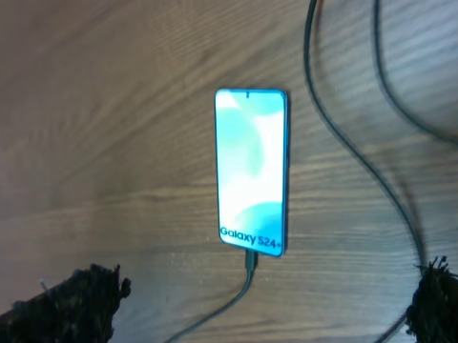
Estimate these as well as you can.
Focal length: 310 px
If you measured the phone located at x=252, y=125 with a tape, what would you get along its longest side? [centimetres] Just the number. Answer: 15.8
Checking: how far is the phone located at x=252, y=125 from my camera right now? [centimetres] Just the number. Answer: 28.3
